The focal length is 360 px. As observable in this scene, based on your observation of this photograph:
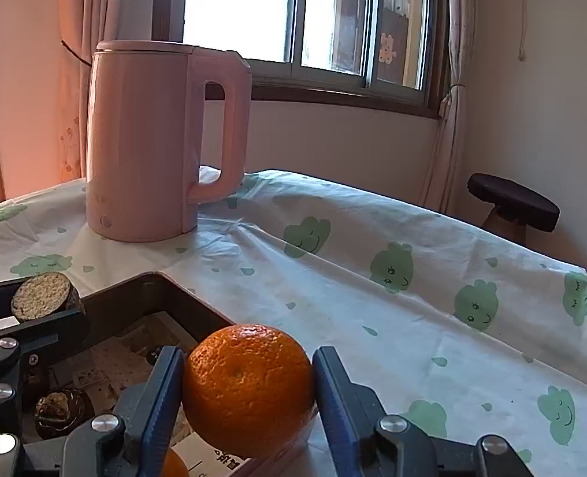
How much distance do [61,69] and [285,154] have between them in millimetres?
928

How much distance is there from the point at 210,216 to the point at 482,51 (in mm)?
2431

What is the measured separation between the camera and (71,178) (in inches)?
32.58

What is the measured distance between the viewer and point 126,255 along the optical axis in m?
0.331

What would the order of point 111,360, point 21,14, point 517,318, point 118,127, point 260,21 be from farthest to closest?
point 260,21, point 21,14, point 118,127, point 517,318, point 111,360

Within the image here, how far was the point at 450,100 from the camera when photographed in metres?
1.981

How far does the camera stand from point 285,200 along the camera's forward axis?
15.79 inches

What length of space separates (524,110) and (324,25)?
4.799 feet

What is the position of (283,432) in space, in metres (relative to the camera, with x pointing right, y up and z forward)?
(-0.002, -0.059, 0.097)

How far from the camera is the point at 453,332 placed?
28.6cm

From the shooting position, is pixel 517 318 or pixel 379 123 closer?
pixel 517 318

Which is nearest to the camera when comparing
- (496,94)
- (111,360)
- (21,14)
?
(111,360)

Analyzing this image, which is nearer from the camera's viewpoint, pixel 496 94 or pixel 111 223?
pixel 111 223

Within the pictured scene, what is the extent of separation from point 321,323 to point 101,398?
17.1 centimetres

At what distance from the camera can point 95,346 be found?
0.699ft

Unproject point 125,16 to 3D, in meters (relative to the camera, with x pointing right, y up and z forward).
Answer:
(-0.425, 0.614, 0.741)

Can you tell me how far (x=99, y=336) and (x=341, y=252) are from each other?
0.800 feet

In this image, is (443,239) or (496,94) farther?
(496,94)

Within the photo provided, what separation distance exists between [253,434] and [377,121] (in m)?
1.832

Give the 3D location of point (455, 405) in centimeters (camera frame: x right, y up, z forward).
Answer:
(11.8, -11.3, 21.1)

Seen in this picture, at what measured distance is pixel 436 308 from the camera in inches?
12.35

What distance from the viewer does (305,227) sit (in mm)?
382

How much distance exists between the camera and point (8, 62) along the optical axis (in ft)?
2.083
